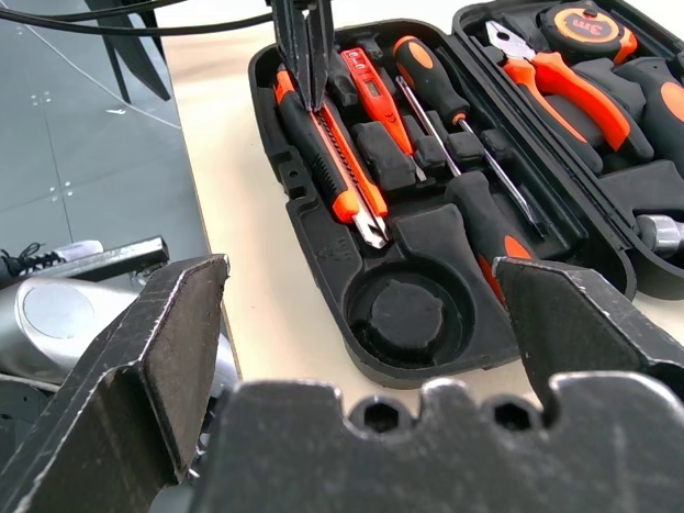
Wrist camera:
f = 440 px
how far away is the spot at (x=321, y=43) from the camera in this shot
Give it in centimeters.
24.3 centimeters
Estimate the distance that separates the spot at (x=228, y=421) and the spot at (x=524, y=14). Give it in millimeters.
368 millimeters
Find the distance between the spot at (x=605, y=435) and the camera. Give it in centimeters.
4.7 centimeters
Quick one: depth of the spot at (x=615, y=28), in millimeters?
307 millimeters
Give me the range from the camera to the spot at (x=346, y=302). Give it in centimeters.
19.8 centimeters
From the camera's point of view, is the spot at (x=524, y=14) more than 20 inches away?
no
